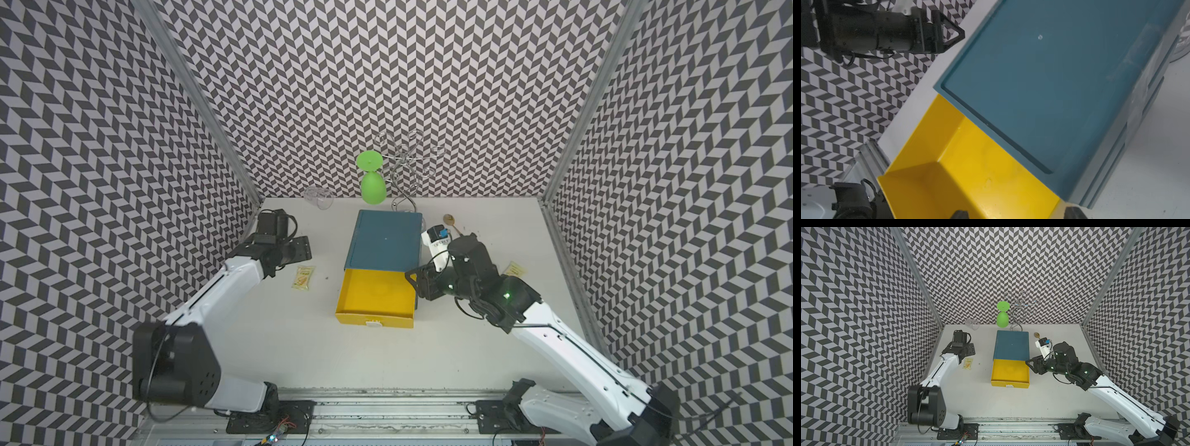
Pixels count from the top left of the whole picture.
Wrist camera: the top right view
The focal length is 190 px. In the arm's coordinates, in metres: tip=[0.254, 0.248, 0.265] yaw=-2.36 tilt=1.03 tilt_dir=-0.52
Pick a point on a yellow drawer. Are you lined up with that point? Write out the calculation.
Yellow drawer: at (982, 193)
Going straight down, the gripper lands at: (1047, 216)
Gap right in the picture ≈ -0.086 m
Gap up in the picture ≈ 0.025 m
Picture right, in the arm's axes = (cos(yaw), sin(yaw)) = (cos(-2.36), sin(-2.36)) = (-0.710, -0.704)
Picture up, in the arm's axes = (-sin(yaw), cos(yaw)) = (0.704, -0.710)
Move = gap right · picture right + gap up · picture up = -0.086 · (-0.710, -0.704) + 0.025 · (0.704, -0.710) = (0.079, 0.043) m
New position = tip + move = (0.254, 0.248) + (0.079, 0.043) = (0.333, 0.291) m
Distance to move = √(0.079² + 0.043²) = 0.090 m
Lined up (within 0.02 m)? 0.090 ≥ 0.02, so no
